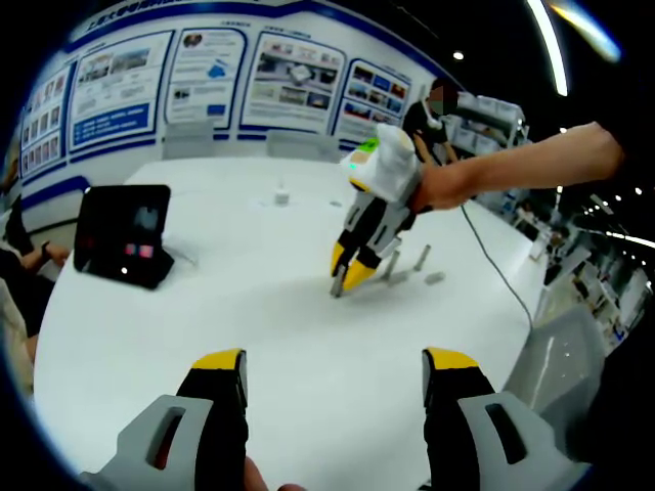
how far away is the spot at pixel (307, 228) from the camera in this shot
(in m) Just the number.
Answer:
0.457
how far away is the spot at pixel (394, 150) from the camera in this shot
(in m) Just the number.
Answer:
0.178
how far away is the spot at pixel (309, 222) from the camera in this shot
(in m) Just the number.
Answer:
0.484
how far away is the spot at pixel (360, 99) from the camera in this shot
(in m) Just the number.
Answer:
2.018
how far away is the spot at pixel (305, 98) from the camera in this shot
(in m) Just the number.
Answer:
1.781
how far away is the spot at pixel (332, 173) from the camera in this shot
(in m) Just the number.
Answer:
0.946
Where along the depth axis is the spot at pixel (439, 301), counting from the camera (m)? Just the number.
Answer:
0.351
